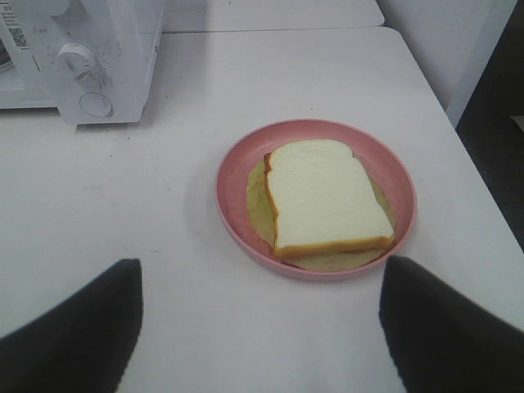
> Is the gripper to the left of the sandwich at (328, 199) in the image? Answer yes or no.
Yes
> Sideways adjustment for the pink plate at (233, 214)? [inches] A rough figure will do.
left: 1
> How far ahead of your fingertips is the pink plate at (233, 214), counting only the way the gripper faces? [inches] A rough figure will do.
11
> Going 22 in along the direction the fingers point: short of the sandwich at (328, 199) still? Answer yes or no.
No
